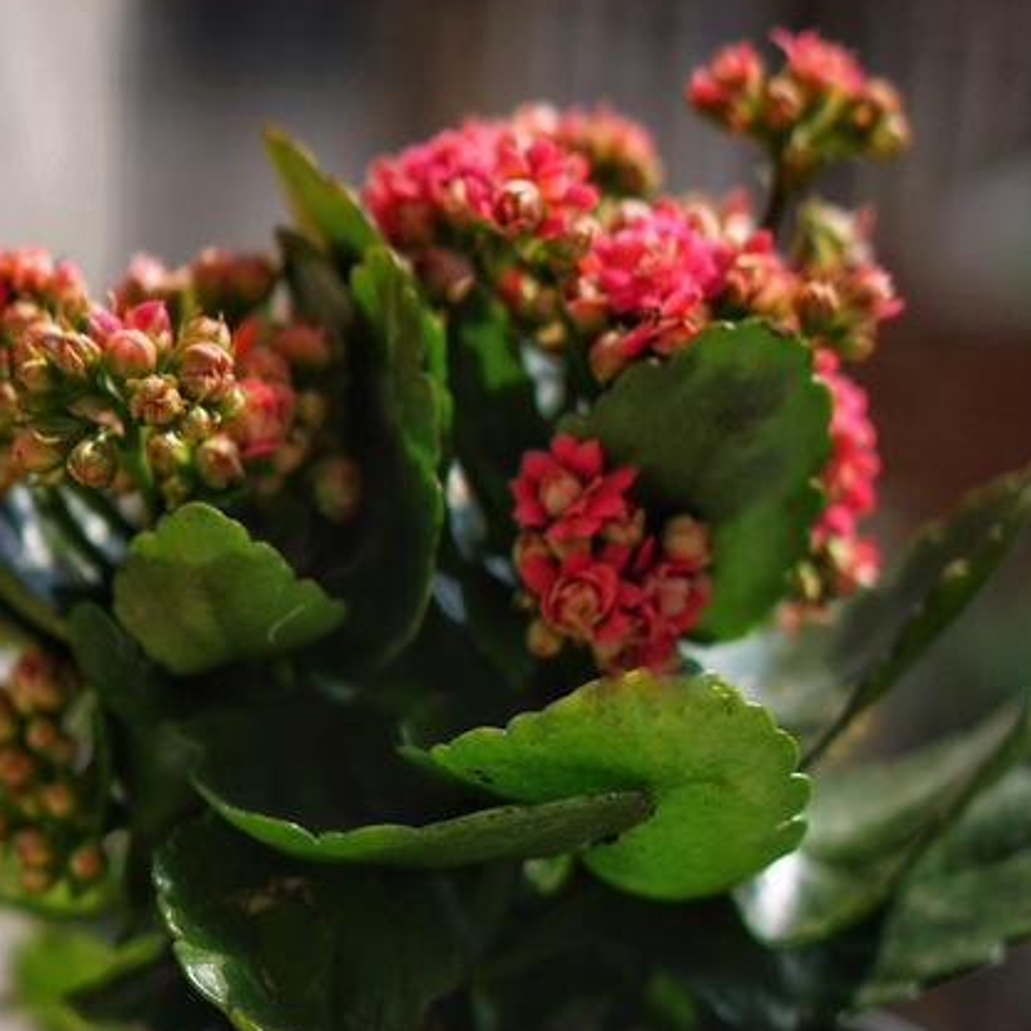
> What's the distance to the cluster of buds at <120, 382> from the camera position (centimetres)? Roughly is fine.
43
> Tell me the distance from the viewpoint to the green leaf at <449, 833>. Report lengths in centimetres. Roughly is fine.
42
